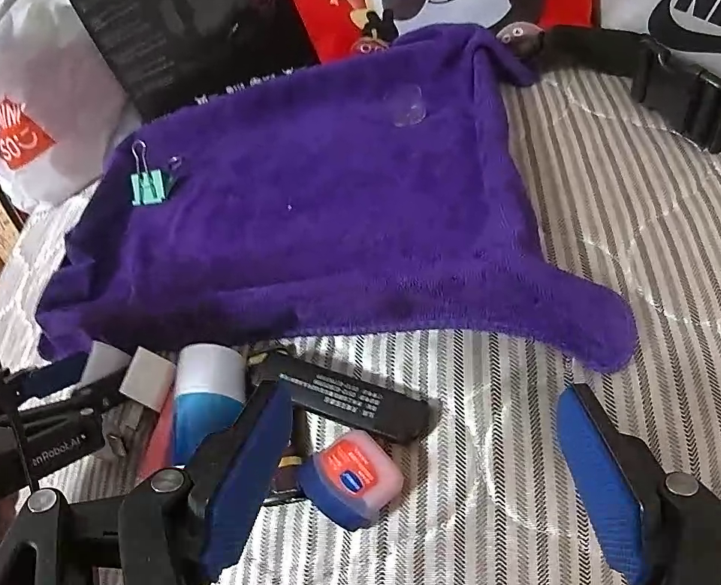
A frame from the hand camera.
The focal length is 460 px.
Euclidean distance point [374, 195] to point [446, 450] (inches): 6
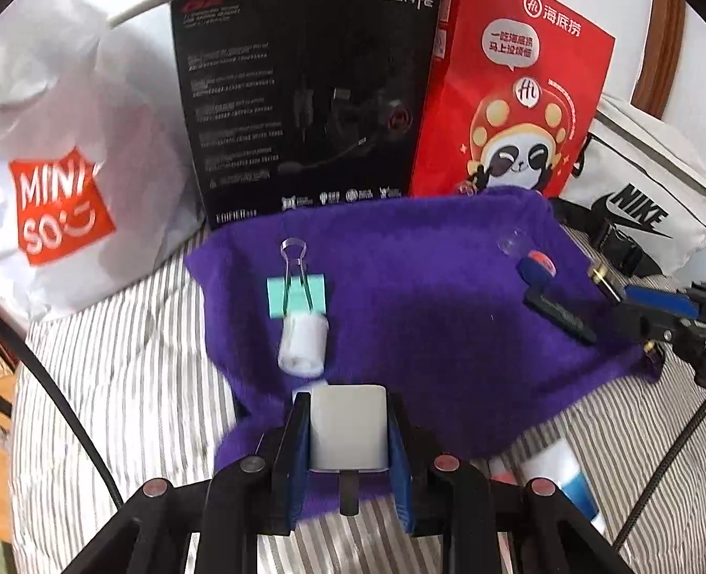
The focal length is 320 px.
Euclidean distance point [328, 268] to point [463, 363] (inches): 5
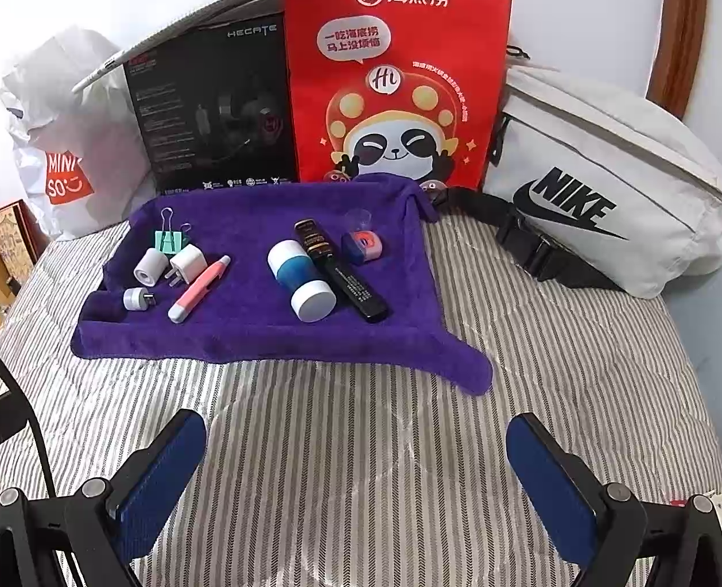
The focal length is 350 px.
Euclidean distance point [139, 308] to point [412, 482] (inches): 12
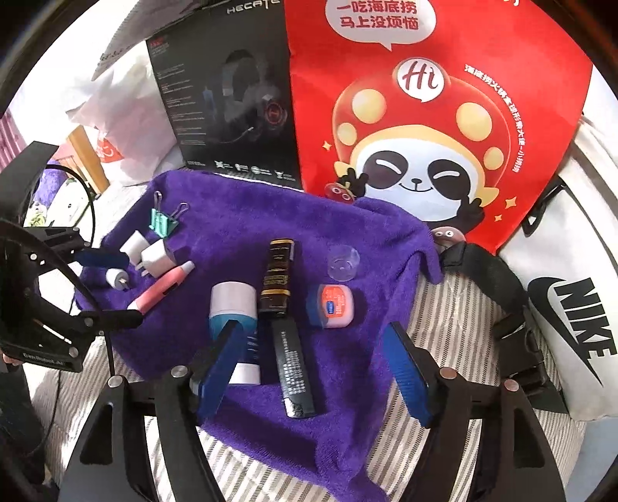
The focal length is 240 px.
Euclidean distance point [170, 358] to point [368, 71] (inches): 11
